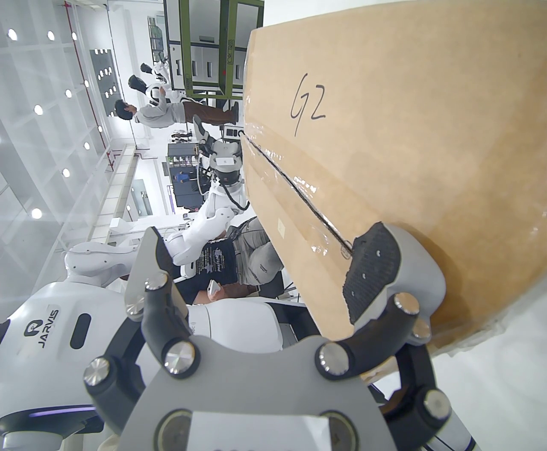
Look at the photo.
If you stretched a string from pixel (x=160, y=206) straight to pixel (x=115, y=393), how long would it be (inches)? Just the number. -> 252.3
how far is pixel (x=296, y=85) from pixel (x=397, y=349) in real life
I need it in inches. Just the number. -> 6.6
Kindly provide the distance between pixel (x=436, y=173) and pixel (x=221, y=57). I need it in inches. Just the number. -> 85.1
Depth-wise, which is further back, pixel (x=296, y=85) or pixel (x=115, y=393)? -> pixel (x=296, y=85)
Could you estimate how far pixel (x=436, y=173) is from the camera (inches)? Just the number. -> 2.9
